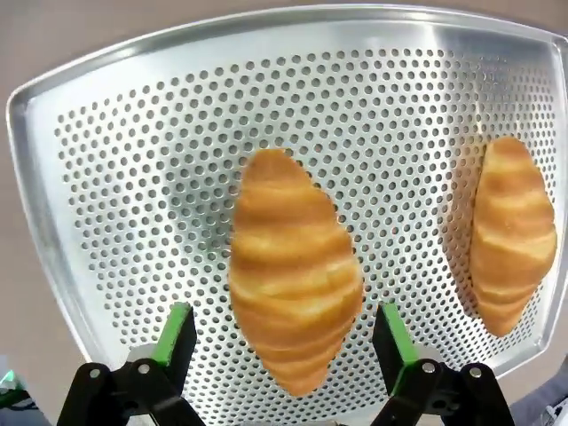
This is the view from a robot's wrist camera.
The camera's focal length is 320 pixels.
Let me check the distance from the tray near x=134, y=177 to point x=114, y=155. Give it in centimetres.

1.8 cm.

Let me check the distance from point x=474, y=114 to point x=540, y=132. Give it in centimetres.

7.4 cm.

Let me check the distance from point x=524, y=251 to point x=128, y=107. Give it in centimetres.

23.8 cm.

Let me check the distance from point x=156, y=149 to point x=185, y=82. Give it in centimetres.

3.9 cm.

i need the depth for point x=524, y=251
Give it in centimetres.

15.0 cm.

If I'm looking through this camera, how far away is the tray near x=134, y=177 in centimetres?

16.1 cm.

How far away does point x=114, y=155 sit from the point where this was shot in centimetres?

15.7 cm.

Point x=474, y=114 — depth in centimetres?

17.2 cm.

